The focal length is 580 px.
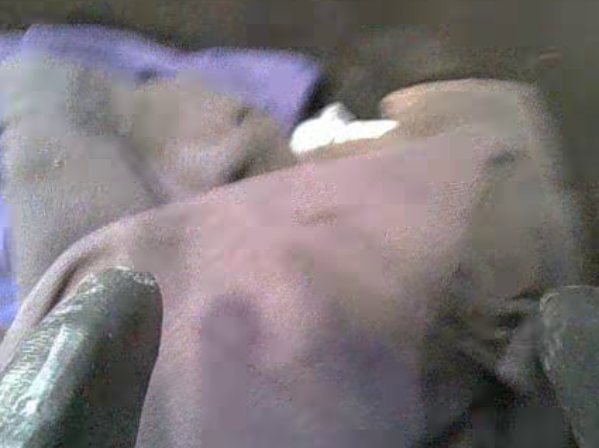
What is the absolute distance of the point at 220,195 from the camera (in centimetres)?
15.4

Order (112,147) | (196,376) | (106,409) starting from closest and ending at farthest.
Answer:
(106,409) → (196,376) → (112,147)

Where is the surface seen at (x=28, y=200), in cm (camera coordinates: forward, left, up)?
(16.2, 7.7, 0.7)

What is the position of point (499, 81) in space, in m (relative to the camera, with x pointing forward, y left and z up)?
(0.173, -0.060, 0.043)

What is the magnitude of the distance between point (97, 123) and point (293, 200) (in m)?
0.075

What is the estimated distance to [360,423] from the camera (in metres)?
0.125

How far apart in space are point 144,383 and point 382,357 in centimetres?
6.1

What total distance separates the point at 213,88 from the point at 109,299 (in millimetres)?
135

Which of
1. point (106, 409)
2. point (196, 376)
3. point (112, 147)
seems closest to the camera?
point (106, 409)

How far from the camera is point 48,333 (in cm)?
7.2

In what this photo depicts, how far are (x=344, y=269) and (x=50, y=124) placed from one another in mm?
103

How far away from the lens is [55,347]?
2.72 inches

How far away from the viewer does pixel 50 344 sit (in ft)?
0.229

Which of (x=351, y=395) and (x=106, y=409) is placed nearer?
(x=106, y=409)

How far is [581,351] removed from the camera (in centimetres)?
8.6

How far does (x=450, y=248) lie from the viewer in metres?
0.144

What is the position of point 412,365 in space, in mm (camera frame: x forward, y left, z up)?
(134, -26, -33)

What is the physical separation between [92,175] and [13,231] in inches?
1.07

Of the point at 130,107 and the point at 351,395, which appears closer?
the point at 351,395

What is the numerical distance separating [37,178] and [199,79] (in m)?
0.071

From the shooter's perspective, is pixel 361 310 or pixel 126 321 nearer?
pixel 126 321

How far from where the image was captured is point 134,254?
0.462 ft

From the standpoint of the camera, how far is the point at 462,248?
0.144 metres
